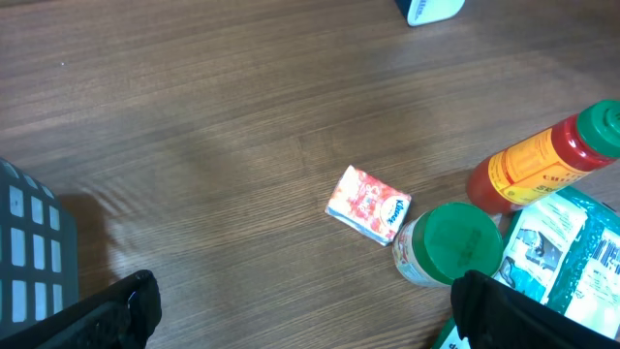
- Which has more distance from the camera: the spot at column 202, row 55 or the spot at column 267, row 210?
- The spot at column 202, row 55.
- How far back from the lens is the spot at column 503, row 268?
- 31 cm.
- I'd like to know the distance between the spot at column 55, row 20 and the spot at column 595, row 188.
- 71 cm.
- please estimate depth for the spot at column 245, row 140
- 36 cm.
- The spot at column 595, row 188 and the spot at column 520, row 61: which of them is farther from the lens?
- The spot at column 520, row 61.
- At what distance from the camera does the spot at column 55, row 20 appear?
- 41 cm.
